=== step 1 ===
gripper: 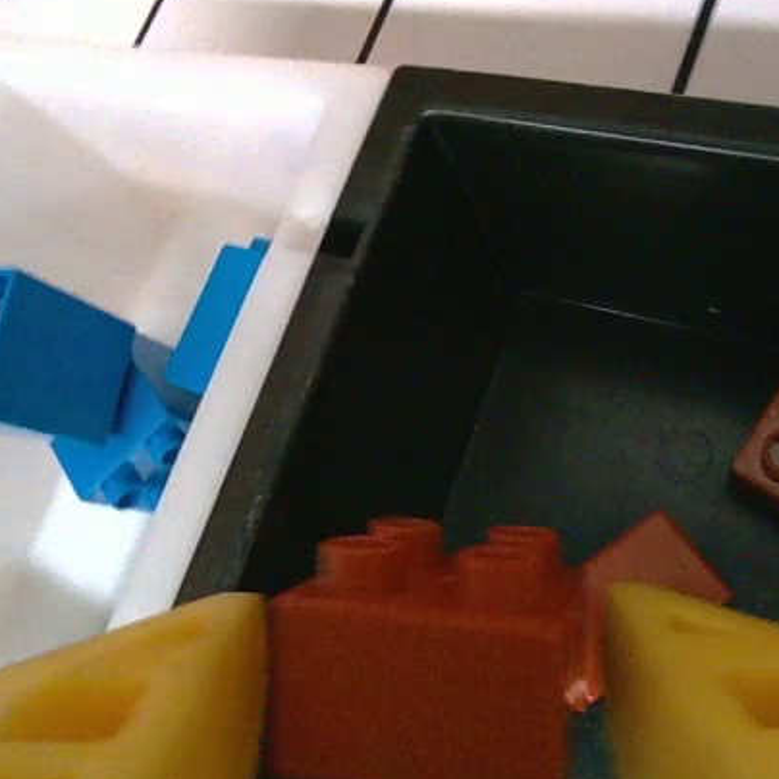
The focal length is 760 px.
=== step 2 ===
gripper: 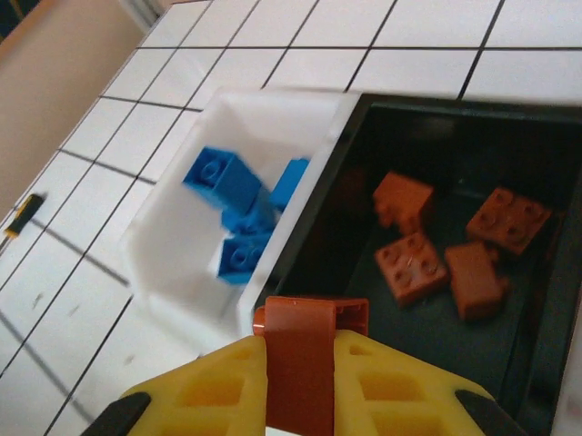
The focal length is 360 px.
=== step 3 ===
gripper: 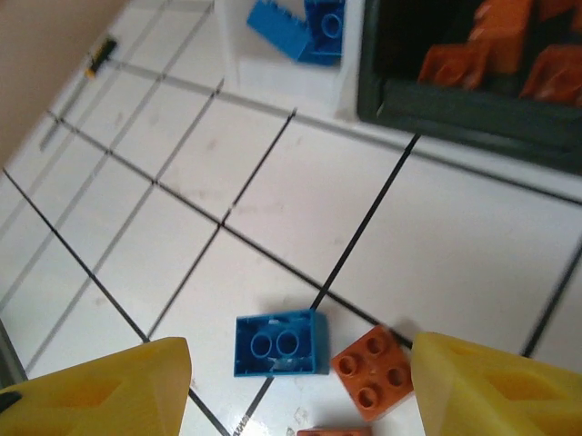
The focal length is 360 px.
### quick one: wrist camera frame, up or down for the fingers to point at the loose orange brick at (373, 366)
down

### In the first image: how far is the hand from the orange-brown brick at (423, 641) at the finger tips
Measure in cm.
1.5

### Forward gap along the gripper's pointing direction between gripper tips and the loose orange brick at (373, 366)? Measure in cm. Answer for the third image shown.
5.0

